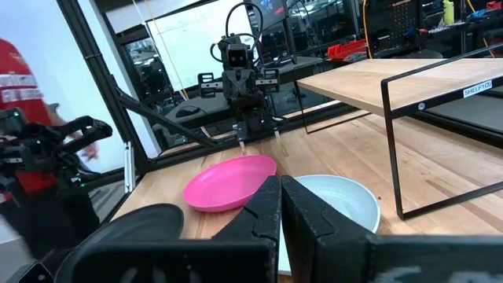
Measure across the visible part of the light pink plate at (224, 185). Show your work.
Real size ≈ 18.9 cm
Edges: (184, 199), (276, 169)
Size in the image = √((276 − 184)² + (199 − 169)²) = 97 px
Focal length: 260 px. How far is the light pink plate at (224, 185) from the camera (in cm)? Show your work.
Distance = focal length × real size ÷ size in the image = 260 × 18.9 ÷ 97 = 50.7 cm
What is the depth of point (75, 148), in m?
0.774
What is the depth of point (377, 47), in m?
2.213
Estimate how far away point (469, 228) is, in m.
0.283
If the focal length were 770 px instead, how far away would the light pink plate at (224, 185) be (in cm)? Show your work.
Distance = focal length × real size ÷ size in the image = 770 × 18.9 ÷ 97 = 150.0 cm
